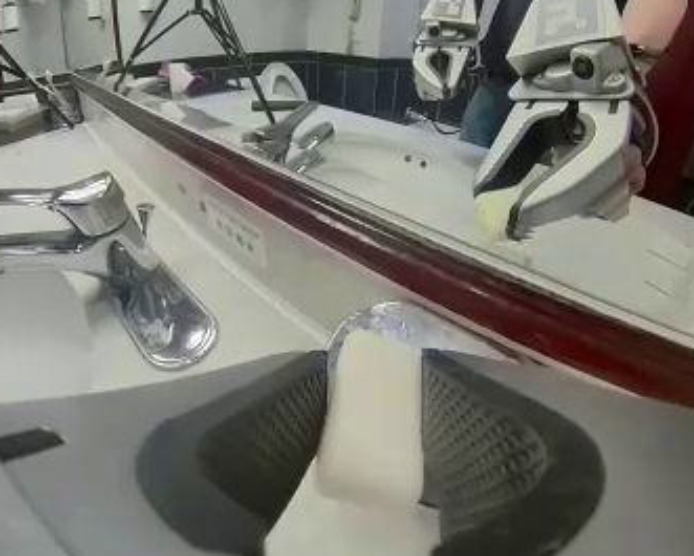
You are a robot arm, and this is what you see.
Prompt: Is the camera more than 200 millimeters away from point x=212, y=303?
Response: Yes.

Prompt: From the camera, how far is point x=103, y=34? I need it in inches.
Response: Approx. 35.9 inches.

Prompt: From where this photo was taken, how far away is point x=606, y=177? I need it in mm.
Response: Approx. 152 millimeters.

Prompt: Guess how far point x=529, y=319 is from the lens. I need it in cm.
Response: Approx. 14.0 centimeters.

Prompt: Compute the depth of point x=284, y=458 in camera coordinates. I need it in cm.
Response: Approx. 9.8 centimeters.

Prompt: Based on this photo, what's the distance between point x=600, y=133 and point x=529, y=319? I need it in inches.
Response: Approx. 5.2 inches.

